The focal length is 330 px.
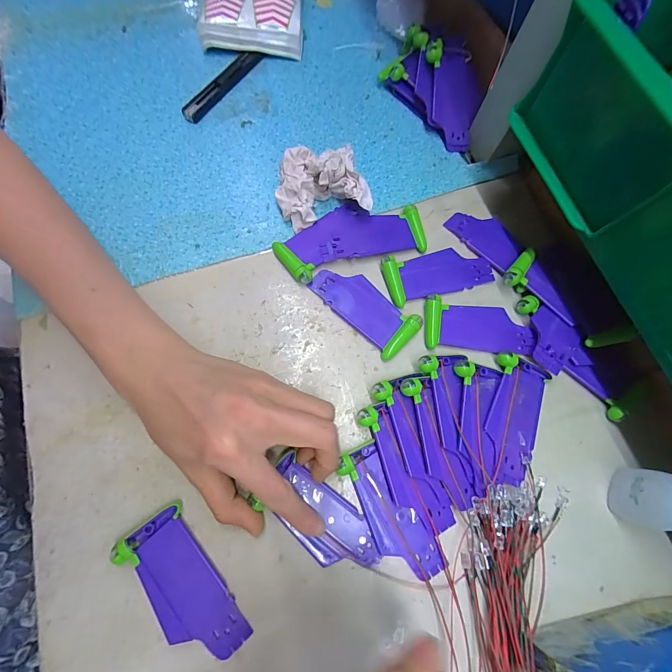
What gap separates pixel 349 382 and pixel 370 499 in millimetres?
81

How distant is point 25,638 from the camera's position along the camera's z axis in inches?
10.72

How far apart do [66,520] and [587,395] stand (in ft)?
1.229

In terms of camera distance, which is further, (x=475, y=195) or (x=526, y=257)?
(x=475, y=195)

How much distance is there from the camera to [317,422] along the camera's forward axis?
0.647ft

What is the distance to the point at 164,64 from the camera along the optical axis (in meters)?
0.333

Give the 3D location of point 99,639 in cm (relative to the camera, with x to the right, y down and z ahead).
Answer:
(-13.7, 17.6, 19.3)

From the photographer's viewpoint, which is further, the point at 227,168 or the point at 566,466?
the point at 227,168

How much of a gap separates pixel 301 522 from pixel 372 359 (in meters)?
0.121

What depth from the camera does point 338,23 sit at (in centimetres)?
36.7

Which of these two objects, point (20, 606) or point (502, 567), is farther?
point (20, 606)

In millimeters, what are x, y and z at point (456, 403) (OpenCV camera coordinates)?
(87, 49, 241)

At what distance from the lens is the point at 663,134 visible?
26.2cm

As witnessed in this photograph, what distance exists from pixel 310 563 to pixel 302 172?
0.946 feet

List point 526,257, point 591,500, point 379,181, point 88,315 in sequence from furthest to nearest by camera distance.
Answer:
1. point 379,181
2. point 526,257
3. point 591,500
4. point 88,315

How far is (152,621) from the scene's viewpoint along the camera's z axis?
19.7 centimetres

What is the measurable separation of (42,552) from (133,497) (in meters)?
0.055

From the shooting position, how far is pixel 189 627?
0.636 feet

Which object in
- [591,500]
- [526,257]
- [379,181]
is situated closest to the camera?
[591,500]

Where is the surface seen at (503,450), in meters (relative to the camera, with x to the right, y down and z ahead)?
(0.118, 0.081, 0.234)

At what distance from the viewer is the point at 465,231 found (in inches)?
11.50

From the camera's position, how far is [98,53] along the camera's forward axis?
0.325 meters

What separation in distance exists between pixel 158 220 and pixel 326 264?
0.479 ft
